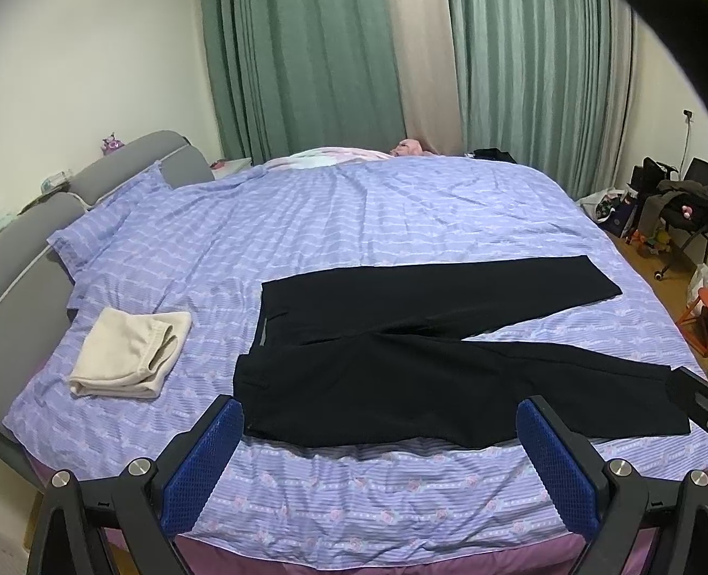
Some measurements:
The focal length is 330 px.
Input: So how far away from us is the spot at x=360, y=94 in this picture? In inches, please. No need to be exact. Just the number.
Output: 82
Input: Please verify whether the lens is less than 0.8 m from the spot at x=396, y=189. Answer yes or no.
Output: no
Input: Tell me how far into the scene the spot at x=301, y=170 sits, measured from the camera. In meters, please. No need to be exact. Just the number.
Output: 1.64
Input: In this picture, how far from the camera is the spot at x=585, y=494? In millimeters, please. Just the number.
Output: 56
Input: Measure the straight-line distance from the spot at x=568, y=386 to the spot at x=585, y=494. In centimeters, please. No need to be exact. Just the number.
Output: 55
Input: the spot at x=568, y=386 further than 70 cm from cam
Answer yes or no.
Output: no
